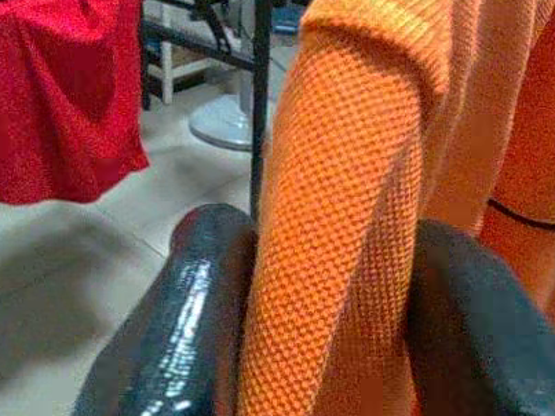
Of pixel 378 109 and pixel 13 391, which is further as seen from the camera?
pixel 13 391

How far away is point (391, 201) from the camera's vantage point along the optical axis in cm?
7.4

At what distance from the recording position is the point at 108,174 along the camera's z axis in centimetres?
75.6

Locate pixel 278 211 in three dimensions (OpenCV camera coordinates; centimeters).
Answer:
(0.0, 0.0, 7.3)

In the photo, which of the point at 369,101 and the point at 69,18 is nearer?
the point at 369,101

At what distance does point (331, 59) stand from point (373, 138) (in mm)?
11

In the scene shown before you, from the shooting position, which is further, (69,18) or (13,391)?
(13,391)

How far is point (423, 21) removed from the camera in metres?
0.069

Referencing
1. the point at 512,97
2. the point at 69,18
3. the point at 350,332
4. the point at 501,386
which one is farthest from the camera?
the point at 69,18

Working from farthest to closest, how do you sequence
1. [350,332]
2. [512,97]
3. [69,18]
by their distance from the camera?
[69,18] > [512,97] > [350,332]

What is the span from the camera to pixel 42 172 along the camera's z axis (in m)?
0.694

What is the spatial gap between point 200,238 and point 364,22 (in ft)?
0.119

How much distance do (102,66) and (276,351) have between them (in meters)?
0.663

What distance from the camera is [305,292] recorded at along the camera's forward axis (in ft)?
0.229

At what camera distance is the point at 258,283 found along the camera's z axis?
0.242 feet

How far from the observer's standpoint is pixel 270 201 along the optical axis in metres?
0.076

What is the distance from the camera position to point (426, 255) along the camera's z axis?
82mm

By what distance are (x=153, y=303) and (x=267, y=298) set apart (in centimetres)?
1.4

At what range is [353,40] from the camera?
69mm

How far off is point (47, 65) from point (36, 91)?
0.110 feet

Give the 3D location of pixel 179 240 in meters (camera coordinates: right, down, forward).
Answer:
(-0.014, 0.005, 0.081)

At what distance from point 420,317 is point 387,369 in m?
0.013

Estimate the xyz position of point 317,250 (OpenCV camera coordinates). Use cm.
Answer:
(0.5, 0.5, 7.0)
